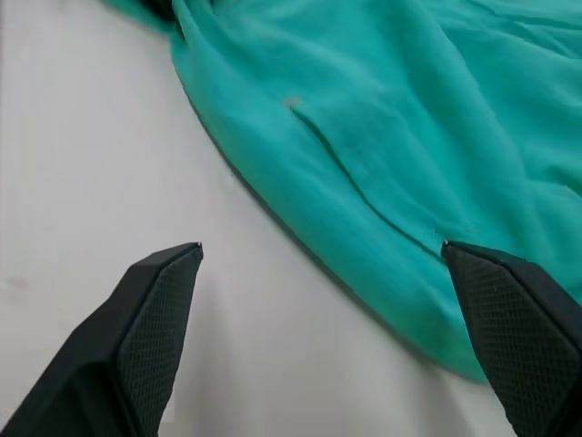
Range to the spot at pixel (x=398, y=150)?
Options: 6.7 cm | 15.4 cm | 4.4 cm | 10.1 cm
15.4 cm
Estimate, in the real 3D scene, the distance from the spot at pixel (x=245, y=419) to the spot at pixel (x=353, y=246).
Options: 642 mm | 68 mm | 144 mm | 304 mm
68 mm
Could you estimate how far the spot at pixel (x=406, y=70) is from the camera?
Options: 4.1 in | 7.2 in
7.2 in
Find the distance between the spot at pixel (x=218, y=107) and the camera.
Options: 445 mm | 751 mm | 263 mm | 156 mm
156 mm
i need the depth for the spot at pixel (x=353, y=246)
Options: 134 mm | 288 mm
134 mm
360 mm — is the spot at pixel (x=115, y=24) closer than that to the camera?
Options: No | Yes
Yes
